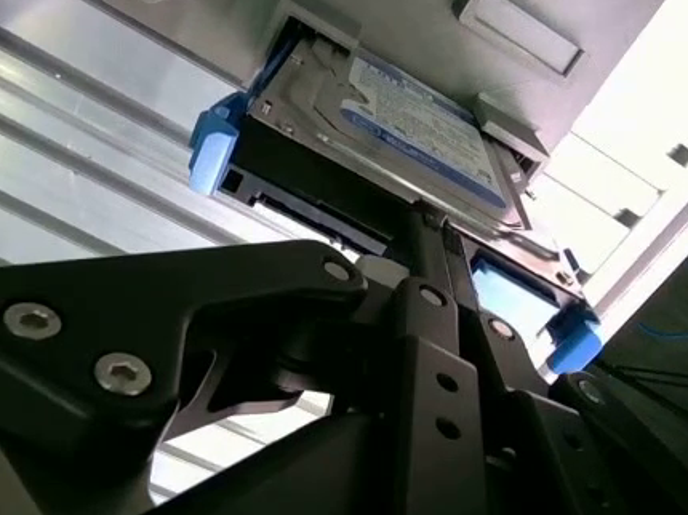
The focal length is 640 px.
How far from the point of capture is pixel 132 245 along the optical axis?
34.7 centimetres

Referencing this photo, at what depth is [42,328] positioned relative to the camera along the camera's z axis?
0.249 feet

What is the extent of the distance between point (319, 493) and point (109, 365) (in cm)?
2.9

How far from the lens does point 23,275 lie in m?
0.082

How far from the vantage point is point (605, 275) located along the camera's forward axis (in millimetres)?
339

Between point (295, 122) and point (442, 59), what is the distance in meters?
0.147

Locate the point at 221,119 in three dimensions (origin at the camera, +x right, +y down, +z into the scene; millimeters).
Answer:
(-28, -32, 151)

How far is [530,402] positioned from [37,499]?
6.8 cm

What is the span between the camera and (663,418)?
4.527 feet

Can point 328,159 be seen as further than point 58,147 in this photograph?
No

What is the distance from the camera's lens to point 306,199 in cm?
16.1

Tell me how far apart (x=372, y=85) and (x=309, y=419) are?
234 mm

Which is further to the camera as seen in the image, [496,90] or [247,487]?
[496,90]

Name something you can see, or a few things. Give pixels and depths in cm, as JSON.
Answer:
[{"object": "disk", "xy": [407, 122], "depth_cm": 21.4}]

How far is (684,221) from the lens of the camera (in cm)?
32.2

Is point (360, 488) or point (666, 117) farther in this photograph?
point (666, 117)

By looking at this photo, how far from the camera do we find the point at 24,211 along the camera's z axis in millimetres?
341

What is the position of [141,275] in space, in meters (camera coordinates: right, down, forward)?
(-0.029, 0.003, 0.092)
